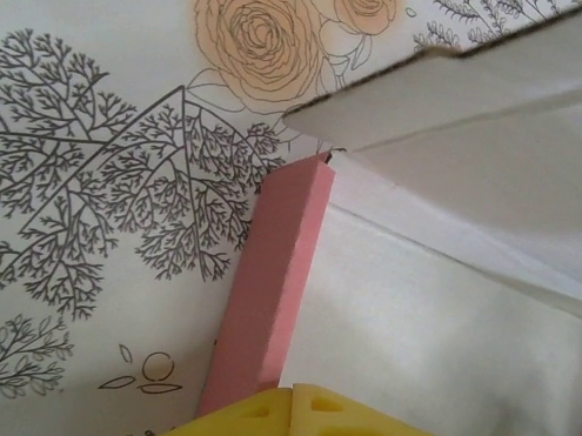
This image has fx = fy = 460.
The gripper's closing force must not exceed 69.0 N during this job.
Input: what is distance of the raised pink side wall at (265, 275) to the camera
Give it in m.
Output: 0.105 m.
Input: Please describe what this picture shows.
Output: The picture shows an open box with a white interior and a pink outer side against a pale surface printed with flowers and branches, with yellow gripper parts at the bottom edge.
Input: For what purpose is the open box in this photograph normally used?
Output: It is normally used to hold, store or package items.
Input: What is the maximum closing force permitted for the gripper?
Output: 69.0 N
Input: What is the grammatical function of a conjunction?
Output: A conjunction joins words, phrases or clauses.
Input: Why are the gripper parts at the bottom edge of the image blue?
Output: They are yellow, not blue.
